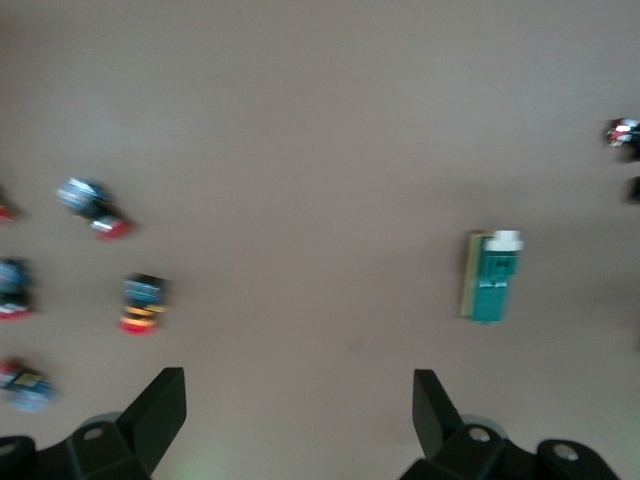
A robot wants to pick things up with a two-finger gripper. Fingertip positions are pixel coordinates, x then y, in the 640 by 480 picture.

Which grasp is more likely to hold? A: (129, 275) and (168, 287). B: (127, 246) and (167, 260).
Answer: A

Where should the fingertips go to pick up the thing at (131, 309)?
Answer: [[118, 297], [175, 306]]

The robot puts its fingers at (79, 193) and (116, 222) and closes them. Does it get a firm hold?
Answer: No

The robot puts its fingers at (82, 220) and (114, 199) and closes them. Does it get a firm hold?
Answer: Yes

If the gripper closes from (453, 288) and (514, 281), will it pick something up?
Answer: Yes

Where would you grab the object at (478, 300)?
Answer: [[459, 278], [512, 282]]

